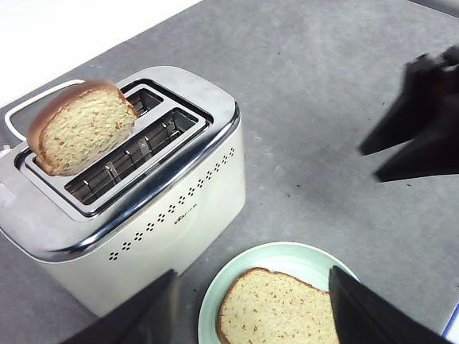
1. How far apart are the jaw tips and the bread at (90, 117) in inches?
11.6 in
2. What lateral correction lines the TCP up with the toaster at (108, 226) in inches?
left by 4.9 in
3. How should I move, left or right, to get my gripper in line with the plate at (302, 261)?
right
4. how far in front of the tool tip is the toaster, along the approach
Give it in inches.
6.6 in
